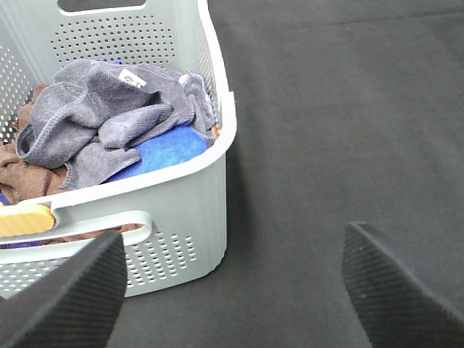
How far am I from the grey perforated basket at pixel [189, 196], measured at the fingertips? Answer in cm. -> 13.0 cm
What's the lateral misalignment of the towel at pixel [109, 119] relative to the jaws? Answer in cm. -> left 13.1 cm
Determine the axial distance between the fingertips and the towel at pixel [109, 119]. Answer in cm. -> 29.2 cm
